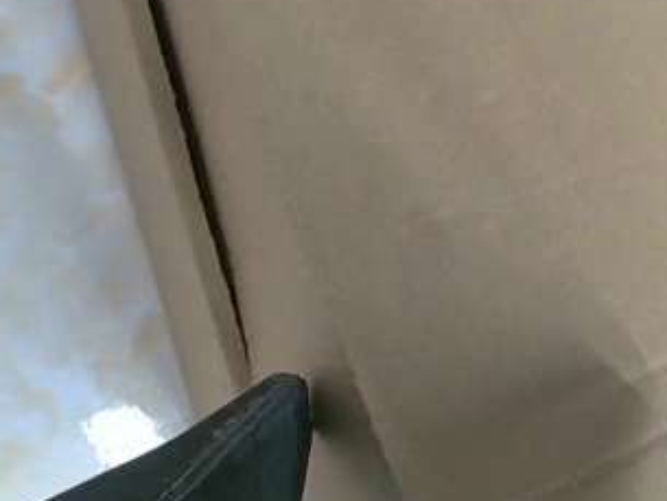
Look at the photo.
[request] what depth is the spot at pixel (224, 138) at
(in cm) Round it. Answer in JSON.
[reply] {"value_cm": 16}
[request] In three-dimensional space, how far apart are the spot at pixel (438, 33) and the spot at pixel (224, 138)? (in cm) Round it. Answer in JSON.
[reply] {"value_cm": 4}
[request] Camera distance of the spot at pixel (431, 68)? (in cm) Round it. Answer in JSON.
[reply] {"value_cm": 15}
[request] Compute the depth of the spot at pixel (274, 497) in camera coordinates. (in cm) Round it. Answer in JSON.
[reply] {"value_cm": 13}
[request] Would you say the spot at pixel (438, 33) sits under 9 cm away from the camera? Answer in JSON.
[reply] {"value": false}
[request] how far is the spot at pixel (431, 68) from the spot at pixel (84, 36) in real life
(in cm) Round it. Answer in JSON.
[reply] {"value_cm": 11}
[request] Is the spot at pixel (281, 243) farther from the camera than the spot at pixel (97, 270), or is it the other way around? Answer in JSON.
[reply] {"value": "spot at pixel (97, 270)"}
